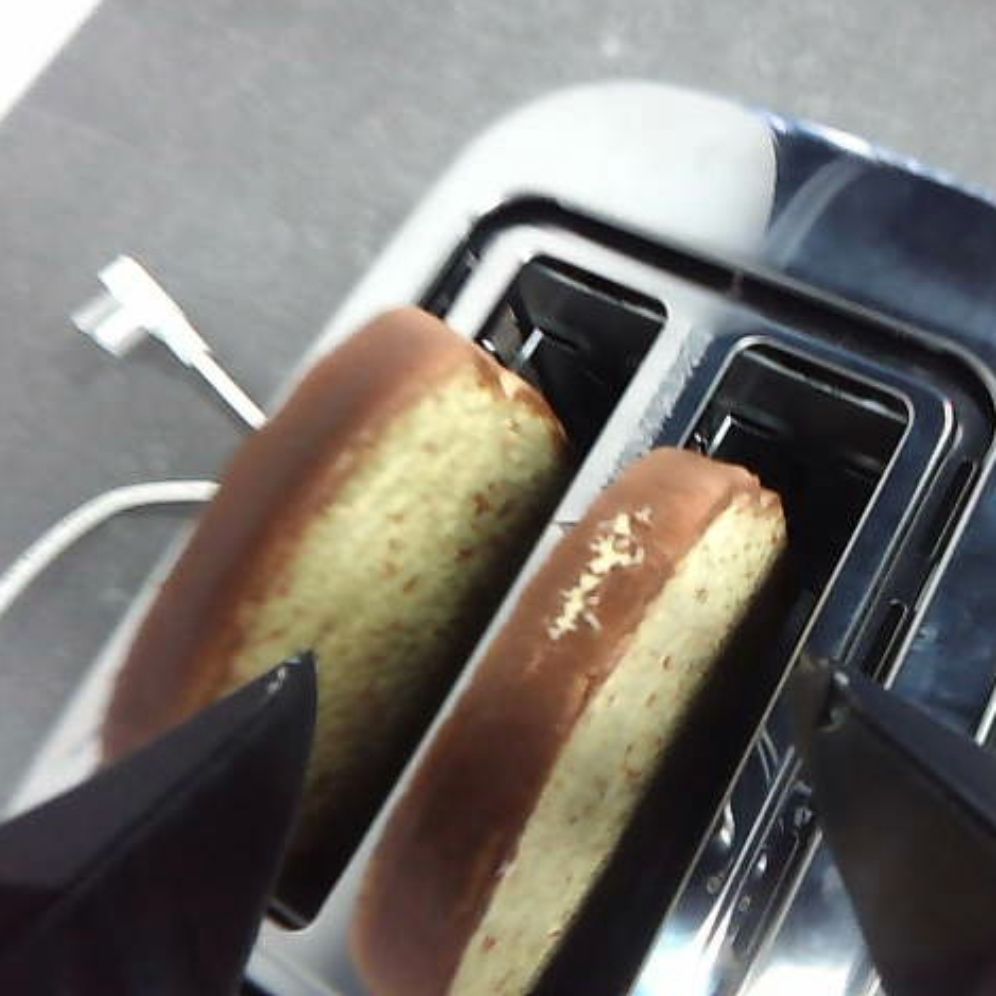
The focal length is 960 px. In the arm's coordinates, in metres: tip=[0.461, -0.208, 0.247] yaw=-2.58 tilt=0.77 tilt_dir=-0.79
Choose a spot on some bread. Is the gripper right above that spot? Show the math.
Bread: pixel (527, 784)
Going straight down, the gripper lands at: (558, 685)
Offset right in the image ≈ -0.004 m
Offset up in the image ≈ -0.013 m
Image right, in the arm's axes = (cos(yaw), sin(yaw)) = (cos(-2.58), sin(-2.58)) = (-0.846, -0.533)
Image up, in the arm's axes = (-sin(yaw), cos(yaw)) = (0.533, -0.846)
Move = offset right × image right + offset up × image up = -0.004 × (-0.846, -0.533) + (-0.013) × (0.533, -0.846) = (-0.004, 0.013) m
New position = tip + move = (0.461, -0.208) + (-0.004, 0.013) = (0.457, -0.195) m
Length of the move = √((-0.004)² + 0.013²) = 0.014 m
Lined up (within 0.02 m)? 0.014 < 0.02, so yes
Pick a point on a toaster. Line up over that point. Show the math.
Toaster: pixel (725, 279)
Going straight down, the gripper lands at: (558, 685)
Offset right in the image ≈ 0.027 m
Offset up in the image ≈ 0.095 m
Image right, in the arm's axes = (cos(yaw), sin(yaw)) = (cos(-2.58), sin(-2.58)) = (-0.846, -0.533)
Image up, in the arm's axes = (-sin(yaw), cos(yaw)) = (0.533, -0.846)
Move = offset right × image right + offset up × image up = 0.027 × (-0.846, -0.533) + 0.095 × (0.533, -0.846) = (0.028, -0.095) m
New position = tip + move = (0.461, -0.208) + (0.028, -0.095) = (0.489, -0.303) m
Length of the move = √(0.028² + (-0.095)²) = 0.099 m
Lined up to begin with (within 0.02 m)? 0.099 ≥ 0.02, so no
